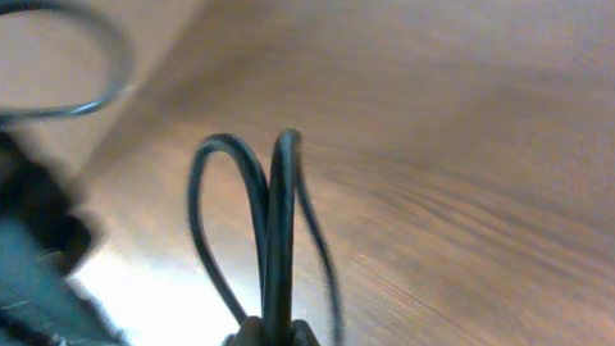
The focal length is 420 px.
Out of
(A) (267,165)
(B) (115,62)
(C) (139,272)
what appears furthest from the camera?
(B) (115,62)

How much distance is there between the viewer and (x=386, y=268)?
1.183 ft

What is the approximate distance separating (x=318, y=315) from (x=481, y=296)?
139mm

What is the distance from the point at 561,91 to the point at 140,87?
2.580 ft

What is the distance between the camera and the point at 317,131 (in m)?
0.499

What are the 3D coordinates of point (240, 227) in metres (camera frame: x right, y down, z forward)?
(-0.080, 0.065, 0.490)

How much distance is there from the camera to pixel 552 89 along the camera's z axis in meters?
0.363

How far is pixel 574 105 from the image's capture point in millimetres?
345

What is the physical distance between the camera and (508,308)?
0.295 m

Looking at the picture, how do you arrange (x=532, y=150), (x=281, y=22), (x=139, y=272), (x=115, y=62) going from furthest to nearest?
1. (x=115, y=62)
2. (x=281, y=22)
3. (x=139, y=272)
4. (x=532, y=150)

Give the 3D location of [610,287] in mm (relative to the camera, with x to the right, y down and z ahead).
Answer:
(191, 73, 270)

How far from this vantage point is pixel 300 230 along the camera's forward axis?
17.13 inches

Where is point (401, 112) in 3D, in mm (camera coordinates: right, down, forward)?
(97, -63, 442)

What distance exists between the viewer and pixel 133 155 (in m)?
0.741

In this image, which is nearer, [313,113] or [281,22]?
[313,113]

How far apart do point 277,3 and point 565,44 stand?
47.7 centimetres

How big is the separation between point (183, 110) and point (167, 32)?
0.990 ft

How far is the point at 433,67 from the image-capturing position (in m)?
0.449

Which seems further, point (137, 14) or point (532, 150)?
point (137, 14)

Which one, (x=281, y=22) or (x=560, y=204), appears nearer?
(x=560, y=204)

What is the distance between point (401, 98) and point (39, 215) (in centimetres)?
37.3

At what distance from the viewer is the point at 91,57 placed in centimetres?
83.0

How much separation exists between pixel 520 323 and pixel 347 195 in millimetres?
190
